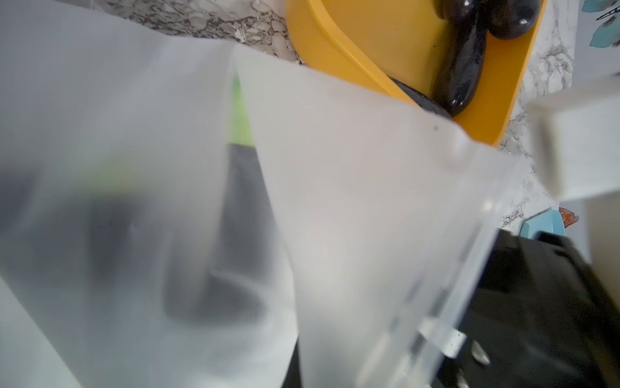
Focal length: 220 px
Should the robot shift its gripper right or left to close the space between the gripper and the dark eggplant @ [457, 81]?
right
Robot gripper question: is the yellow bin @ [365, 41] more than 100 millimeters from the fingertips in a straight line? Reply YES or NO.
YES
In which vertical direction, as seen in the image, should the gripper move to get farther from the dark eggplant @ [457, 81]?
down
